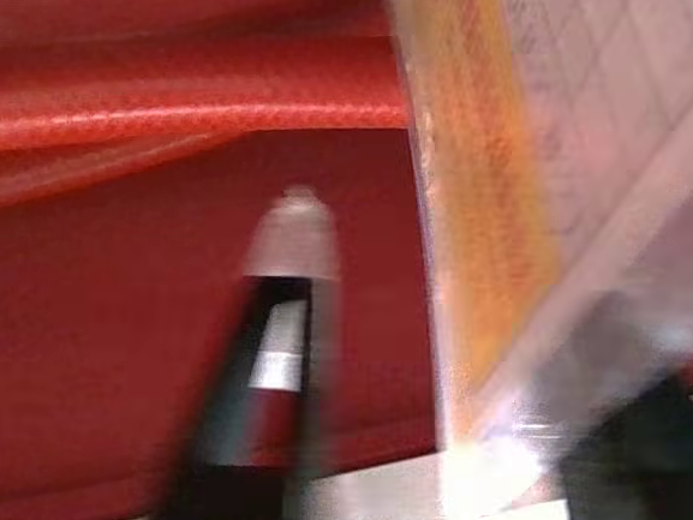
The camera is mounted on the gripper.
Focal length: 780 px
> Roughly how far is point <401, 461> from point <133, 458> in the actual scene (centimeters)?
Approximately 8.2 cm.
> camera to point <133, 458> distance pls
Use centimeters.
23.6 cm, roughly.
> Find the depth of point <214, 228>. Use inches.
I'd estimate 10.6 in.
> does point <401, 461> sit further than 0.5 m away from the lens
no
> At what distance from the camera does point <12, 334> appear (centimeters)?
About 24.5 cm from the camera.
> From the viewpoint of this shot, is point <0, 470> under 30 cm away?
yes
